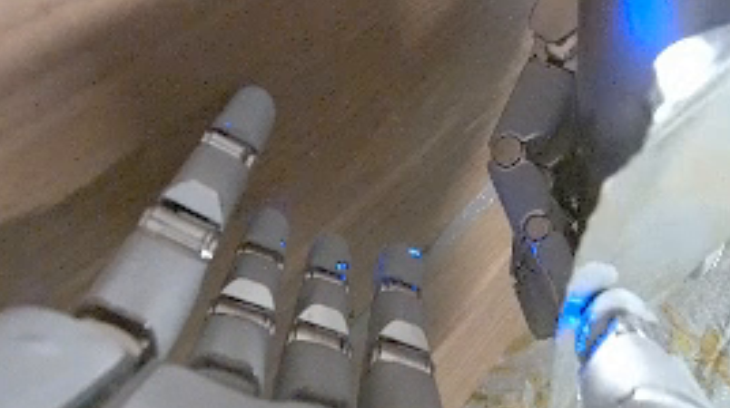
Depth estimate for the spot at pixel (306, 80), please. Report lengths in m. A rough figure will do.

About 0.21 m from the camera.

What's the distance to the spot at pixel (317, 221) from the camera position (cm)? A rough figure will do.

Around 24 cm.

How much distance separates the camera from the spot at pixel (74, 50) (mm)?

About 138 mm.

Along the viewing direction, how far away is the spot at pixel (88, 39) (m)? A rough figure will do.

I'd estimate 0.14 m.

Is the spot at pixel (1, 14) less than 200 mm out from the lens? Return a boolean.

True

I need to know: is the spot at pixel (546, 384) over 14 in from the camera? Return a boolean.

True

